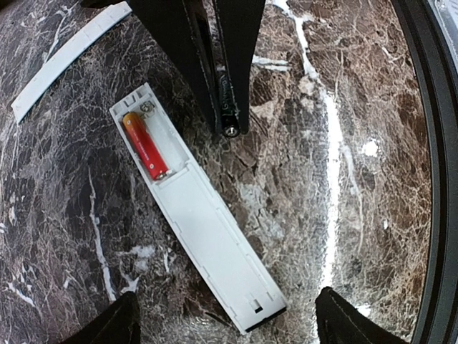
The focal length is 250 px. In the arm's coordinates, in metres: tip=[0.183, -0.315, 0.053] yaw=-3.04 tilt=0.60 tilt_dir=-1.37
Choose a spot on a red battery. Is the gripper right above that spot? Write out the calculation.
Red battery: at (134, 125)
Where the gripper would land: (231, 289)
Error right in the image ≈ -0.052 m
Error up in the image ≈ 0.087 m
Image right, in the arm's axes = (cos(yaw), sin(yaw)) = (cos(-3.04), sin(-3.04)) = (-0.995, -0.101)
Image up, in the arm's axes = (-sin(yaw), cos(yaw)) = (0.101, -0.995)
Move = error right × image right + error up × image up = -0.052 × (-0.995, -0.101) + 0.087 × (0.101, -0.995) = (0.061, -0.081) m
Target = tip + move = (0.183, -0.315) + (0.061, -0.081) = (0.244, -0.396) m
Length of the move = √(0.061² + (-0.081)²) = 0.101 m
Lined up (within 0.02 m)? 0.101 ≥ 0.02, so no
